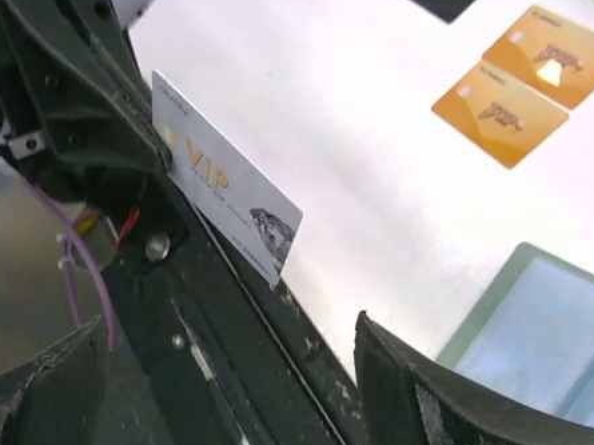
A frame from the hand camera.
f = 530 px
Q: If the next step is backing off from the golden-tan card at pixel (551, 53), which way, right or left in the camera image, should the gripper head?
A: left
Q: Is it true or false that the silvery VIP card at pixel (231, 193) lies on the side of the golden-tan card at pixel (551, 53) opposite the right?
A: true
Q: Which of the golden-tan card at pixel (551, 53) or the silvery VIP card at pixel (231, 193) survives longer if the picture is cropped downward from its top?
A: the silvery VIP card
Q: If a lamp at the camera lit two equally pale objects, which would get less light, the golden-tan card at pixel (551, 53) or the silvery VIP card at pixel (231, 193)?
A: the golden-tan card
